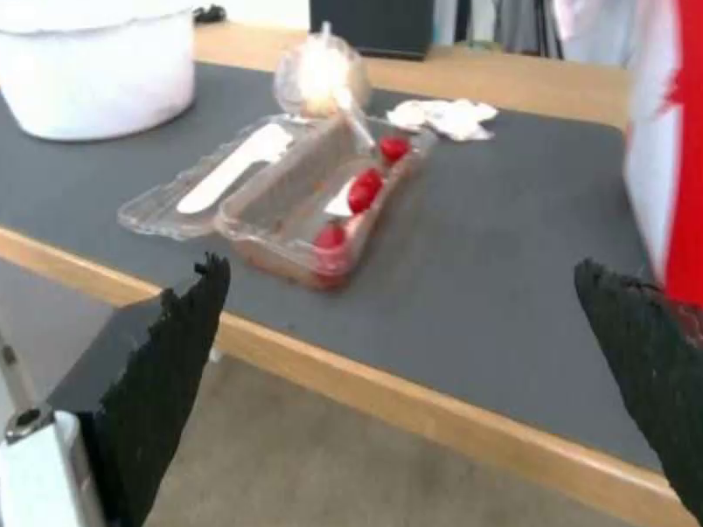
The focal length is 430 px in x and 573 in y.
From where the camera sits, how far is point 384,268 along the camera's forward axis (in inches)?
12.46

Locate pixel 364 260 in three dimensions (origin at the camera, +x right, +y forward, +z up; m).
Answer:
(0.010, 0.325, 0.002)

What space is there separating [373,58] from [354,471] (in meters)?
0.757

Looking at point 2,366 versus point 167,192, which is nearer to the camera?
point 167,192

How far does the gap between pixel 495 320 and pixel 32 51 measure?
45.2cm

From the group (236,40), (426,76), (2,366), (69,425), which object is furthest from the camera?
(2,366)

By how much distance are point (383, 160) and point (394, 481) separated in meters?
0.825

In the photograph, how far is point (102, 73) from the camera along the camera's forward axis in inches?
17.16

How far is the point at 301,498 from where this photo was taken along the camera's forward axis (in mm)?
1044

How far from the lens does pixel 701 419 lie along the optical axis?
0.078 meters

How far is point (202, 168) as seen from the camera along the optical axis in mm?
427

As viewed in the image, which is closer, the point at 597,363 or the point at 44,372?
the point at 597,363

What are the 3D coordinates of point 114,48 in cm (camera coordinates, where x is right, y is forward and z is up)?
(-23.3, 43.1, 15.9)

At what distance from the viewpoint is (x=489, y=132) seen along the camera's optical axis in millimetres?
483

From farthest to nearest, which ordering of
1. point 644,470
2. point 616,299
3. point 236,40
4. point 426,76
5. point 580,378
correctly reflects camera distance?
point 236,40
point 426,76
point 580,378
point 644,470
point 616,299

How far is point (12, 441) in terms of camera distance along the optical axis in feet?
0.217

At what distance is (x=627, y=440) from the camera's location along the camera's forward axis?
0.211 meters

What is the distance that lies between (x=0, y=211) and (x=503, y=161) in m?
0.465

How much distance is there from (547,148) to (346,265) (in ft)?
0.975

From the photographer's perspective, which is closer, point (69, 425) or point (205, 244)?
point (69, 425)

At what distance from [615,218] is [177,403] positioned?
38.2cm

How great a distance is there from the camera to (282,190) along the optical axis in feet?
1.170

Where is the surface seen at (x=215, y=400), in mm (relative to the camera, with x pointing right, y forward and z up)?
(-391, 1249, -299)
